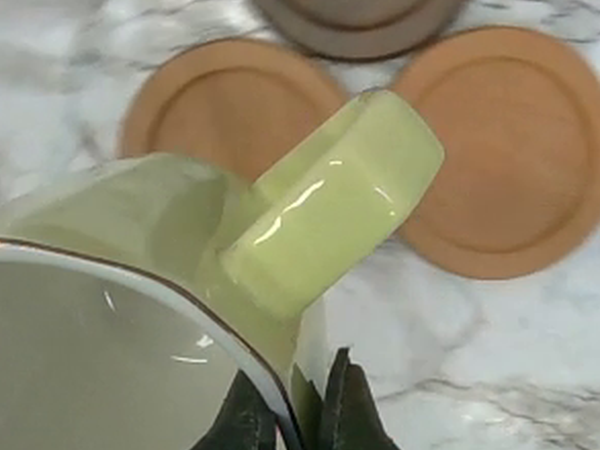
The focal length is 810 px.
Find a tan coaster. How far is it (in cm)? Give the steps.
Position in the image: (512, 99)
Opposite edges: (501, 27), (515, 276)
Span in pixels = √((515 − 501)² + (276 − 27)²) = 249 px
Physical span ≈ 8.9 cm
Depth = focal length × physical span / span in pixels = 810 × 8.9 / 249 = 29.0 cm
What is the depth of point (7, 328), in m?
0.165
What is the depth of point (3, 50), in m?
0.291
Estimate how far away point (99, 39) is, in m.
0.289
